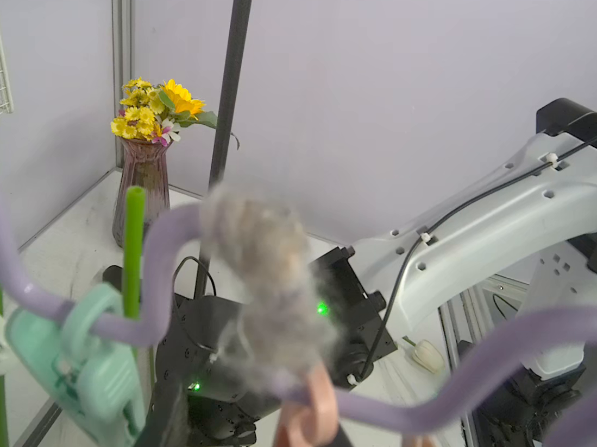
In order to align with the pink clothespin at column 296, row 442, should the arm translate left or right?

Right.

